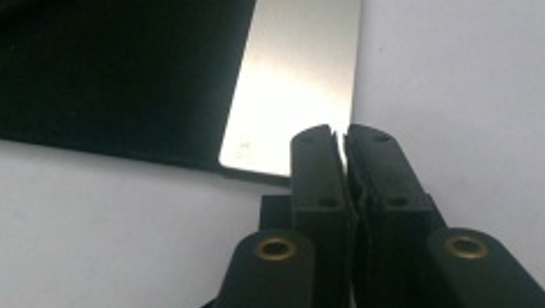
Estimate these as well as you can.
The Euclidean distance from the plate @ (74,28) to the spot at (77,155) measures 0.03m.
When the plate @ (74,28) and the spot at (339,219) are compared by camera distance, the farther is the plate @ (74,28).
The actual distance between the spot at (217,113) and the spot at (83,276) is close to 0.04m.
